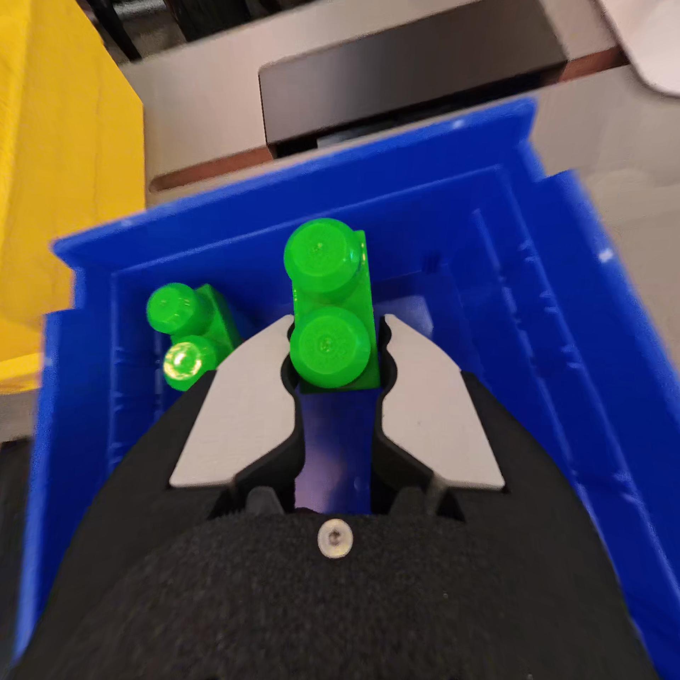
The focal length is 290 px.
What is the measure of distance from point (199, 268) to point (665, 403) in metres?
0.20

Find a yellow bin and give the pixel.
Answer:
(55, 184)

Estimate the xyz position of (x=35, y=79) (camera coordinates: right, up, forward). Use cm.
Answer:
(-18.3, 15.7, 17.2)

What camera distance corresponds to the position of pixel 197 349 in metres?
0.13

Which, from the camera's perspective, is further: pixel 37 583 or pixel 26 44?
pixel 26 44

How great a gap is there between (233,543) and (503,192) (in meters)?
0.16

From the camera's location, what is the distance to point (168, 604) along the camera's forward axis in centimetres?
4.2

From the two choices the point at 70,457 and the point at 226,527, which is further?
the point at 70,457

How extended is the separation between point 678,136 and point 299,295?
0.970 ft

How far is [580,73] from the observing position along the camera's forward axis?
0.749 ft

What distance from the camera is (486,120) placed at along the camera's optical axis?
0.11 metres

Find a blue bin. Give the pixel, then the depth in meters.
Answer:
(551,331), 0.120 meters

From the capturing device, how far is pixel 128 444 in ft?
0.45

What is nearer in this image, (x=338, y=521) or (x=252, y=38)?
(x=338, y=521)

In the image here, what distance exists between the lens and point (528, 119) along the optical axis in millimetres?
111

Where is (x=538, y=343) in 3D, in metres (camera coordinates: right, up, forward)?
(0.091, -0.002, 0.131)

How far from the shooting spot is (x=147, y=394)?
154mm

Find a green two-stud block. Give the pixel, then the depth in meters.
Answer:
(327, 279), 0.094 meters

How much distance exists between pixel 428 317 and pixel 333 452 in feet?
0.37

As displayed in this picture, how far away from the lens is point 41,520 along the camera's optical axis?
10.3 centimetres
